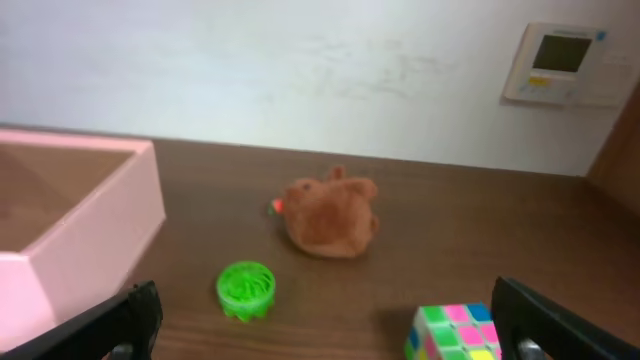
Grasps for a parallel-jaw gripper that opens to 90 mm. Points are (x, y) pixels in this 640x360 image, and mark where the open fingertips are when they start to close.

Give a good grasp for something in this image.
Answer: [[207, 299], [284, 293]]

